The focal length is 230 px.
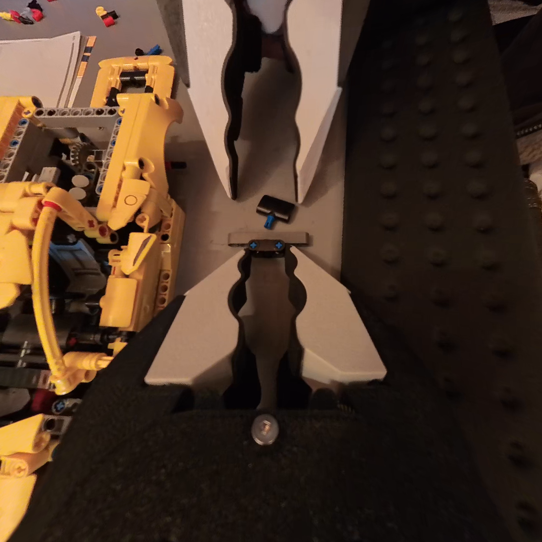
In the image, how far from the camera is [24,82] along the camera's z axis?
21.6 cm

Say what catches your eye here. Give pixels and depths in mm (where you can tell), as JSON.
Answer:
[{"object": "dark studded mat", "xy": [425, 205], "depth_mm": 135}, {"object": "red-and-black pin", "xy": [177, 165], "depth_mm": 161}, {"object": "instruction booklet", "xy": [38, 67], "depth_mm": 221}, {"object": "short grey beam", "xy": [268, 235]}, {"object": "large yellow model", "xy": [88, 205]}]

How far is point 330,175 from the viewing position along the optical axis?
0.561ft

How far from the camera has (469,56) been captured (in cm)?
15.9

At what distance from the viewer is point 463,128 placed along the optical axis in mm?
144

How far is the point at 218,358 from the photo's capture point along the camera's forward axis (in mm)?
69

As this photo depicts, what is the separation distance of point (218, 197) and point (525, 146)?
0.844 ft

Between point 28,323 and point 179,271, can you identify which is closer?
point 28,323

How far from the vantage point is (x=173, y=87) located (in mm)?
206

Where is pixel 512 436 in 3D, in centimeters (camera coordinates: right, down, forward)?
(10.5, 7.2, 9.9)

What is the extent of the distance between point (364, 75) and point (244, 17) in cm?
9.8

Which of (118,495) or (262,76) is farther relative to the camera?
(262,76)

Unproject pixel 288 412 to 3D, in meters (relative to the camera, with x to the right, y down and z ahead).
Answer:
(0.004, 0.033, 0.052)

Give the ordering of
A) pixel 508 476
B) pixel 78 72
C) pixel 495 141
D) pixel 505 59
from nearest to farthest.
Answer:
pixel 508 476, pixel 495 141, pixel 505 59, pixel 78 72

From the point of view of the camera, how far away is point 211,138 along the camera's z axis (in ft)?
0.449

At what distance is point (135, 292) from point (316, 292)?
0.090m

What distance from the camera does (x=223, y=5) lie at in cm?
10.6

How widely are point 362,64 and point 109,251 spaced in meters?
0.226
